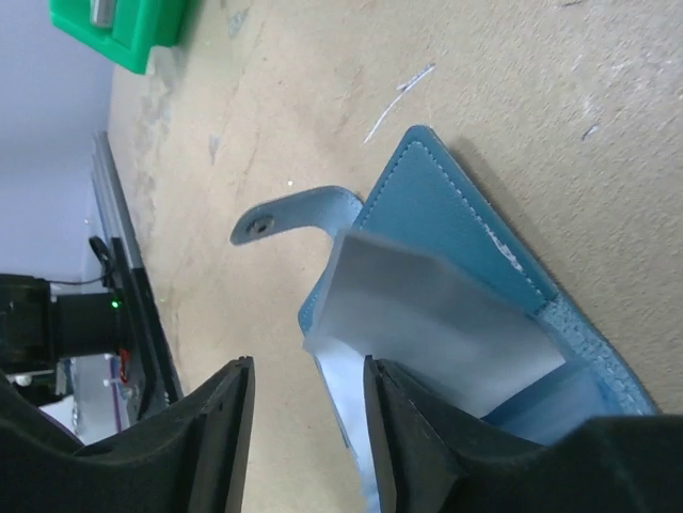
How far is the fingertip position from the green tray near column 149, row 31?
A. 26 cm B. 13 cm C. 18 cm
A
